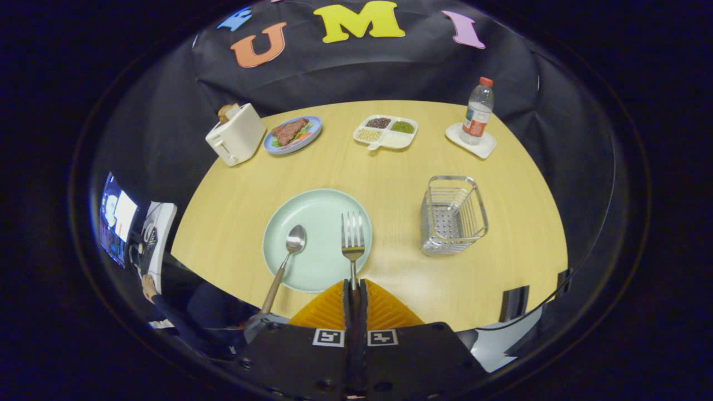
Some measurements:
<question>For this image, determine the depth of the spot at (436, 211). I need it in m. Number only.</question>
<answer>0.303</answer>
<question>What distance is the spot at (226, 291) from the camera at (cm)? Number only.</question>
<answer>26.9</answer>
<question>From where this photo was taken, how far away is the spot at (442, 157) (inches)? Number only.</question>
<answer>14.9</answer>
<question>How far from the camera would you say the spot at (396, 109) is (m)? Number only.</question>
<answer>0.537</answer>
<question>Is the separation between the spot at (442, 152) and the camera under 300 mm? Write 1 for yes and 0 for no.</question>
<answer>0</answer>
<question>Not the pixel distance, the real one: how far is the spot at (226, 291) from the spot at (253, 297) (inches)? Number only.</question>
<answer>3.7</answer>
